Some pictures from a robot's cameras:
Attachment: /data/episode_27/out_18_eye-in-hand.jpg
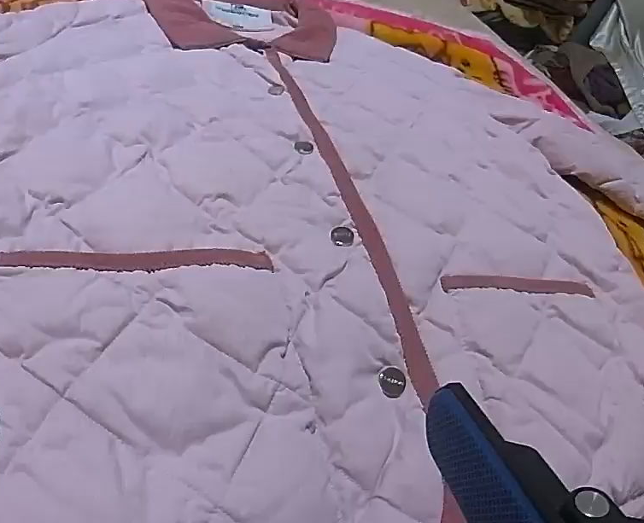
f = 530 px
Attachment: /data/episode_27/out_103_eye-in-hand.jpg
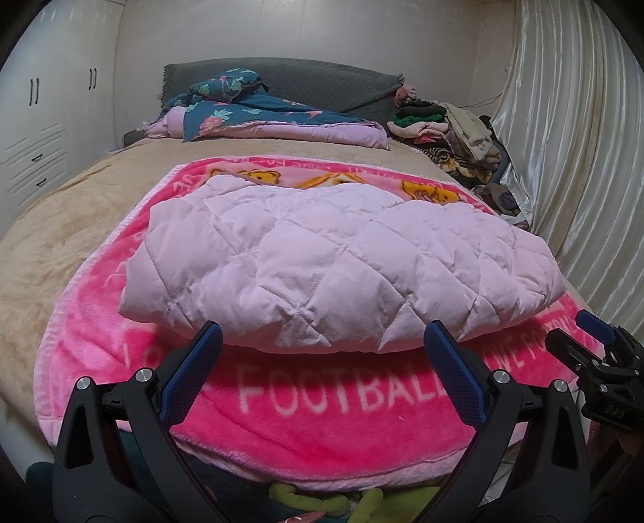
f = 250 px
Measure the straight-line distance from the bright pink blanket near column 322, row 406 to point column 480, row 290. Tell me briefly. 20.4cm or so.
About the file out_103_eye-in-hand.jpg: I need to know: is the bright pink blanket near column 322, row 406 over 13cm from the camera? Yes
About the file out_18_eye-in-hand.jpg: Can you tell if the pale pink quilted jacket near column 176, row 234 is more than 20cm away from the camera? Yes
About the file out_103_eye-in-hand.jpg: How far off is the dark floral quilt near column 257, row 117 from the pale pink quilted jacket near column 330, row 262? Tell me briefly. Approximately 130.5cm.
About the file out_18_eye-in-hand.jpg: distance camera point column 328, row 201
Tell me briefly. Approximately 33.7cm.
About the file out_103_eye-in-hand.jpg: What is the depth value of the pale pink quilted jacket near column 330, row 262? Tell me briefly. Roughly 20.4cm.
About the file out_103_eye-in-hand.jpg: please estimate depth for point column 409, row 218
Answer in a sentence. I'd say 28.1cm.
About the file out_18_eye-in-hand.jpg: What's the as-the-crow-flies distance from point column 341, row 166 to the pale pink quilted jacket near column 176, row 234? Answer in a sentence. It comes to 13.9cm.
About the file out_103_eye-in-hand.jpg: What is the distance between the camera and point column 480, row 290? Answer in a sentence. I'd estimate 22.4cm.
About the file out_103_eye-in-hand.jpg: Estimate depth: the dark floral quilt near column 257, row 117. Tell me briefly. 119.1cm or so.
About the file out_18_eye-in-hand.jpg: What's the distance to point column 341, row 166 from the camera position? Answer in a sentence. It's 37.2cm away.
